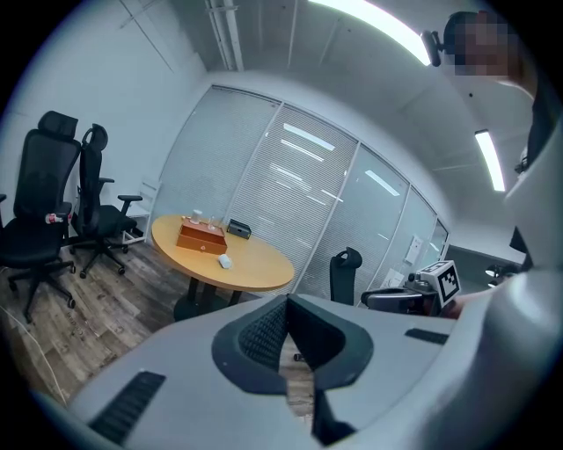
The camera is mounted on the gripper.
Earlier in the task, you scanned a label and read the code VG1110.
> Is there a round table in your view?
Yes, there is a round table in the room.
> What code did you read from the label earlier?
VG1110
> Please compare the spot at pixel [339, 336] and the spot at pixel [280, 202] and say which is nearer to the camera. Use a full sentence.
The spot at pixel [339, 336] and the spot at pixel [280, 202] differ in depth, and the closer of them is the spot at pixel [339, 336].
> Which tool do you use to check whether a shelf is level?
A spirit level
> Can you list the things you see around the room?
I see a round wooden table, black office chairs, a reddish-brown box, glass partitions with blinds, ceiling lights and a person.
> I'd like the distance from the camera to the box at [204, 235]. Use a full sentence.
The estimated depth of the box at [204, 235] from the camera is 0.68 m.
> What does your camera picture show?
It shows a wide-angle view of an office with a gripper in the foreground, a round table and black chairs behind it, and a person at the upper right.
